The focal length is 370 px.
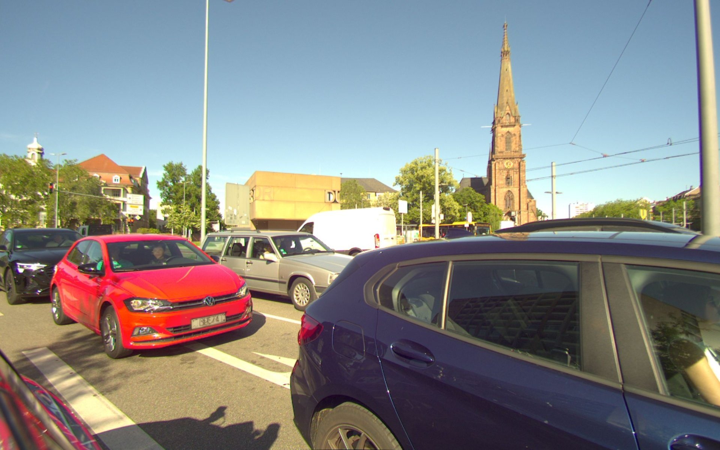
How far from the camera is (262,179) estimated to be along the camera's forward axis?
124 feet

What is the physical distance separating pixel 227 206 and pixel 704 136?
13.7m

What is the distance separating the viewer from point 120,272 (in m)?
4.62

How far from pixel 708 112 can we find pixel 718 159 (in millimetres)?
820

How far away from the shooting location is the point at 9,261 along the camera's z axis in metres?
7.73

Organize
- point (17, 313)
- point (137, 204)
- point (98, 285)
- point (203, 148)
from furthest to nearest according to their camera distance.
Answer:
point (137, 204) > point (203, 148) > point (17, 313) > point (98, 285)

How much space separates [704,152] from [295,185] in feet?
114

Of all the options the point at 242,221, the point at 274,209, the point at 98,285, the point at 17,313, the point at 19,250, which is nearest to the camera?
the point at 98,285

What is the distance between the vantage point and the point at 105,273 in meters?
4.74

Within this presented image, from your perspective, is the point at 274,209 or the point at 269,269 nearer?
the point at 269,269

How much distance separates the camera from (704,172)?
21.5 feet

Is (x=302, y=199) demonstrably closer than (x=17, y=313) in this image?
No

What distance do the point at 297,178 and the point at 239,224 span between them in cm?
2461

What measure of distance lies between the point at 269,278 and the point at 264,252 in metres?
1.13

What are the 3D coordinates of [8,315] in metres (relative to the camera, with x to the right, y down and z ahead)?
(-6.32, 1.63, 6.84)

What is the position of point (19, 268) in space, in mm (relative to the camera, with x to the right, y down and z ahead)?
(-6771, 877, 7563)

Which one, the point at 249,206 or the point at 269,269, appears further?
the point at 249,206

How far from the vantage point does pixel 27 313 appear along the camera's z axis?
6.99 meters

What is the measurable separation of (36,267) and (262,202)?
30197 mm

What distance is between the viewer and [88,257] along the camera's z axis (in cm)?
554

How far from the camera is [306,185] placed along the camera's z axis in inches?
1558

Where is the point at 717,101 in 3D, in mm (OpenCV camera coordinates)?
(6354, -2080, 6545)

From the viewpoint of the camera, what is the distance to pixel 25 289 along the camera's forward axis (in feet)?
24.8
